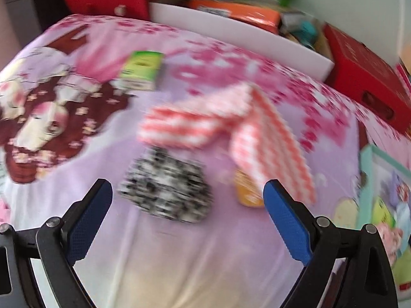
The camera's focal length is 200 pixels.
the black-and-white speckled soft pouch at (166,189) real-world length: 8.0 cm
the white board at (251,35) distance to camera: 33.7 cm
